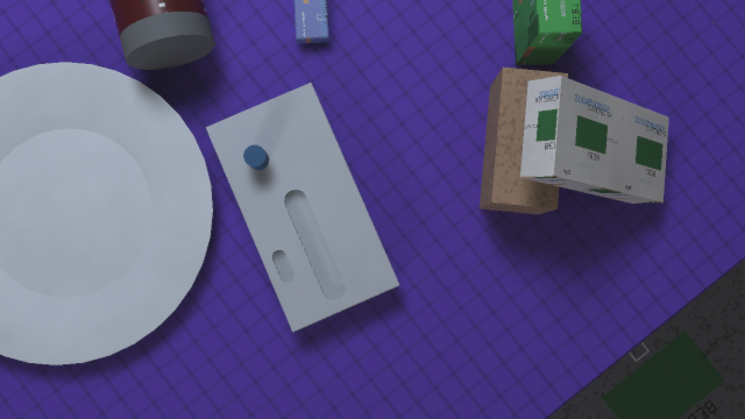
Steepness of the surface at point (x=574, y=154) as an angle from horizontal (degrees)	39
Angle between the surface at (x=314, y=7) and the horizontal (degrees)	0
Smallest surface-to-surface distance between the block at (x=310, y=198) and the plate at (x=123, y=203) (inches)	0.4
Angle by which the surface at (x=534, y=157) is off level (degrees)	51
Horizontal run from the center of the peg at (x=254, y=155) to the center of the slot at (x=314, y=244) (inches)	2.6
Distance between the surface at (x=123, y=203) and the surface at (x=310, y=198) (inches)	4.9
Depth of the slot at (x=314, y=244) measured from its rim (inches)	0.2
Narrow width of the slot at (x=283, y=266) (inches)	0.4
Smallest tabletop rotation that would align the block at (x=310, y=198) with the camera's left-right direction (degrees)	66
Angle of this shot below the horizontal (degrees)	86
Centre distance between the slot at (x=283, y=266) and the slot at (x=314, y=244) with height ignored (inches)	0.9
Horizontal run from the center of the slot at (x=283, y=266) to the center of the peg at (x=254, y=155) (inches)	2.7
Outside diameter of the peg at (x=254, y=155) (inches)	0.5
